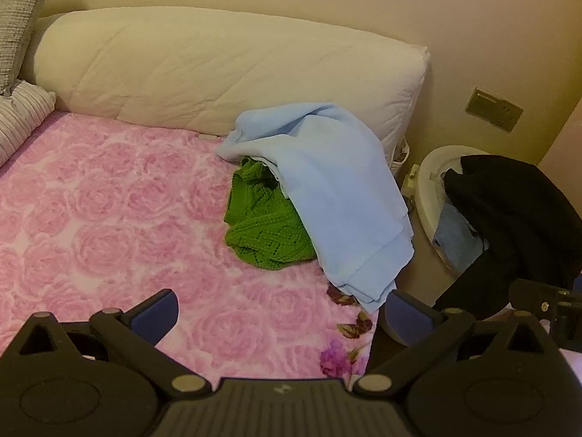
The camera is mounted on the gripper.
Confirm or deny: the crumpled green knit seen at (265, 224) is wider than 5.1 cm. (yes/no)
Yes.
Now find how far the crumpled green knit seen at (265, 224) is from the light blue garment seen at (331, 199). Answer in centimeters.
approx 11.2 cm
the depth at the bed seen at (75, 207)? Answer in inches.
Around 21.7 in.
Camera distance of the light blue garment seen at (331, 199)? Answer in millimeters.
501 mm or so.
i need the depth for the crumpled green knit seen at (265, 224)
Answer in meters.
0.503 m or so.
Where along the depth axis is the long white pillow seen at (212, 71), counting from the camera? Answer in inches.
Close to 24.0 in.
